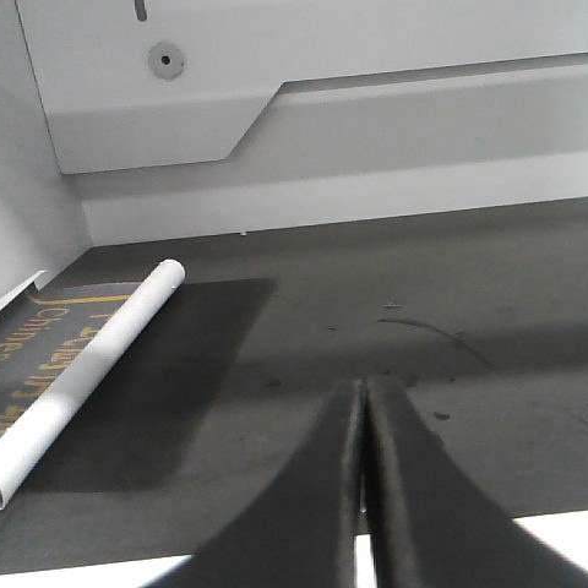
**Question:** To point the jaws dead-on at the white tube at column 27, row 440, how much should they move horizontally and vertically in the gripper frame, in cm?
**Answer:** Shift 24 centimeters to the left and 21 centimeters down.

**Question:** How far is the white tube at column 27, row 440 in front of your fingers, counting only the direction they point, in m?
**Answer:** 0.27 meters forward.

